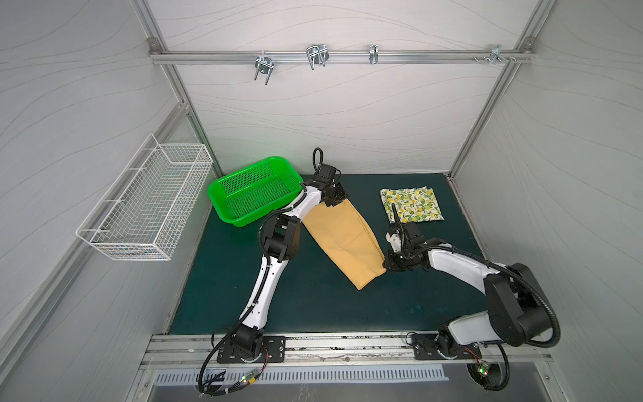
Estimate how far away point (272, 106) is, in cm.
98.4
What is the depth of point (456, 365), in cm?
72.9
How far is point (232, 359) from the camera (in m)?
0.73
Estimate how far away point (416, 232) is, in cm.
74.1
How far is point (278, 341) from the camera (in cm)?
75.8
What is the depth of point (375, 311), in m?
0.83
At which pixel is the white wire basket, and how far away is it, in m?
(161, 188), 0.756 m
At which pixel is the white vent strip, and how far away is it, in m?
(381, 373), 0.717 m
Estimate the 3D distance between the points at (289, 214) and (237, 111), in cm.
56.7
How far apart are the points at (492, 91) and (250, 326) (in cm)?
116.9
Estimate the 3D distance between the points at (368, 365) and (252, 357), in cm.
34.0
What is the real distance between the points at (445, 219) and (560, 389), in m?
0.60
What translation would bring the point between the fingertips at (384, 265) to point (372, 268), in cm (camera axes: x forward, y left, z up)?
-1.3, 4.7, -0.5
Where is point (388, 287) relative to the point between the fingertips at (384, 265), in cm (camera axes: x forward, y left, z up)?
-2.5, -0.9, -7.1
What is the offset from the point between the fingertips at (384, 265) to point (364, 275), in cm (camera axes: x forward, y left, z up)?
-2.6, 8.0, -2.7
